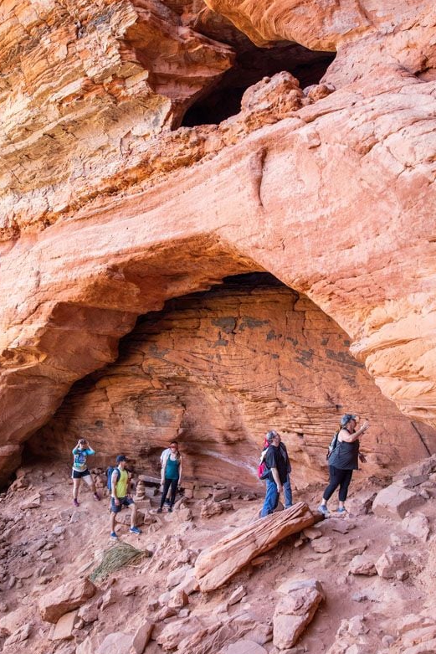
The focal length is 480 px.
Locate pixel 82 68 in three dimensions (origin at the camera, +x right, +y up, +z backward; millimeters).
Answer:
(-2265, 4319, -7898)

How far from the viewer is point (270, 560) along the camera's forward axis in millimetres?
5182

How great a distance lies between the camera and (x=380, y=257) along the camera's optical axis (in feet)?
16.6

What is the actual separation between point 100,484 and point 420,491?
6.25m

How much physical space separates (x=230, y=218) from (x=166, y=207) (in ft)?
4.19

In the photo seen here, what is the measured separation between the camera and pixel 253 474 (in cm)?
1000

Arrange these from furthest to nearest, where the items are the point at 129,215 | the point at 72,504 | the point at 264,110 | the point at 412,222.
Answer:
the point at 72,504, the point at 129,215, the point at 264,110, the point at 412,222

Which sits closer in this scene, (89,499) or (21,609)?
(21,609)

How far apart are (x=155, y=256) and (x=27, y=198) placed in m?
3.61

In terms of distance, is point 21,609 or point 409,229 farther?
point 21,609

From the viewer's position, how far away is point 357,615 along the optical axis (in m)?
4.09

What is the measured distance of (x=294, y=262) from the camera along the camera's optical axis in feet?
19.1

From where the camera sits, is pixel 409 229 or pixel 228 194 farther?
pixel 228 194

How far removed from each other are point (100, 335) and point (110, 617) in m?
5.19

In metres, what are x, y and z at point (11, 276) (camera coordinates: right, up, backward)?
(-3.91, 0.95, -8.95)

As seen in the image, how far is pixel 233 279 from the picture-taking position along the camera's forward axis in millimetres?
9984

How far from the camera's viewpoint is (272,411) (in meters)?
9.25

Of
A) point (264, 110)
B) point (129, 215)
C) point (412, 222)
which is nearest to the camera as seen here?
point (412, 222)

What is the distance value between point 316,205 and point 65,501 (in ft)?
23.8

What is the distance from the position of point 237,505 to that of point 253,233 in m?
5.25

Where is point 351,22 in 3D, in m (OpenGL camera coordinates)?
(1.64, 3.77, -5.88)

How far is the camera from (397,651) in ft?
11.1

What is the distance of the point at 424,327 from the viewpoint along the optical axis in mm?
4800
